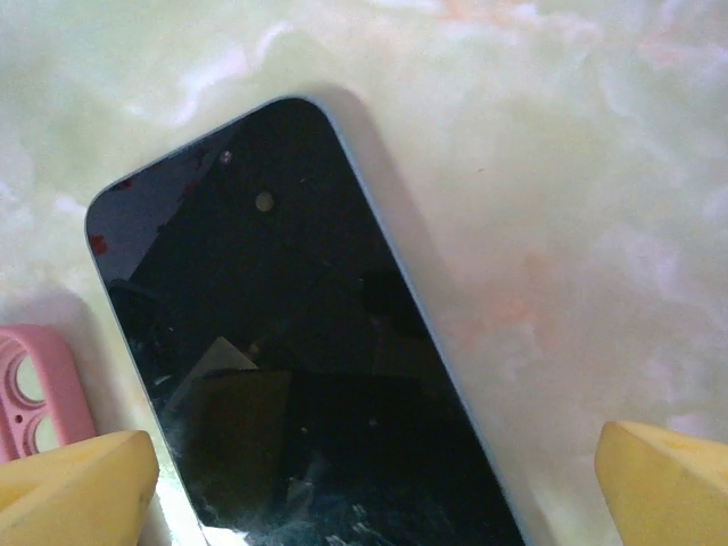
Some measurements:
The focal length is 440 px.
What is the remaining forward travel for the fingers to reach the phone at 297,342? About 20 mm.
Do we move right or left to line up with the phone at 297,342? Left.
